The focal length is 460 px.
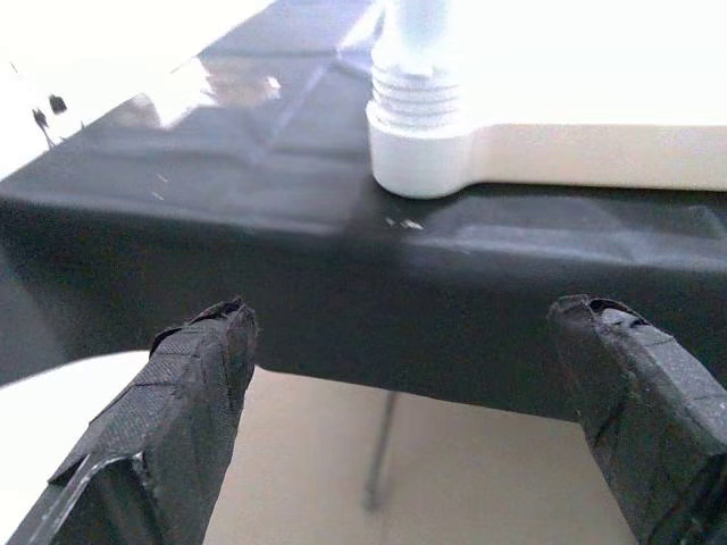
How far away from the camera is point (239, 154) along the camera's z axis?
0.276 meters

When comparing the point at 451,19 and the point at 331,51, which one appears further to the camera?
the point at 331,51

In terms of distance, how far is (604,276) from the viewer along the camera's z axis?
0.610 feet

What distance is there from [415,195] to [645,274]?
10.5cm

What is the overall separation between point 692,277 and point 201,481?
0.192 m

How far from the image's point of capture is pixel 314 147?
10.98 inches

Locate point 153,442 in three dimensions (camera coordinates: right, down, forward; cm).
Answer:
(-2.8, 2.4, 6.0)

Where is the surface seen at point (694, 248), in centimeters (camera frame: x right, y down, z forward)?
(14.0, -0.7, 19.1)

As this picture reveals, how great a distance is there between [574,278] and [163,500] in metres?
0.173

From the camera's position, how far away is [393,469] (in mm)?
793

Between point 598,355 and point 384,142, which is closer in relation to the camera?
point 598,355

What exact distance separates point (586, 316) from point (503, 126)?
0.144 m

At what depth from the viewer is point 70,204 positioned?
241 millimetres

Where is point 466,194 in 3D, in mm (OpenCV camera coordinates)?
(51, -35, 228)

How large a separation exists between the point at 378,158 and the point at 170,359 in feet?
0.553

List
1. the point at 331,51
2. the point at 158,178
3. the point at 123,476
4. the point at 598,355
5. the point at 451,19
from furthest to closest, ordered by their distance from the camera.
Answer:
the point at 331,51
the point at 158,178
the point at 451,19
the point at 598,355
the point at 123,476

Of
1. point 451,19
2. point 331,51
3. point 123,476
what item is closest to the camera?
point 123,476

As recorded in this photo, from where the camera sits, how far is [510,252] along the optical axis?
19.7 cm

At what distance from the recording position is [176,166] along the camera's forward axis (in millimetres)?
268

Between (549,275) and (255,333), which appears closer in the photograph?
(255,333)

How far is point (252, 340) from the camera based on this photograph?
0.102m

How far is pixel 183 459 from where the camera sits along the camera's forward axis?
66 millimetres

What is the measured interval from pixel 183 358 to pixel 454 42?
0.160 m
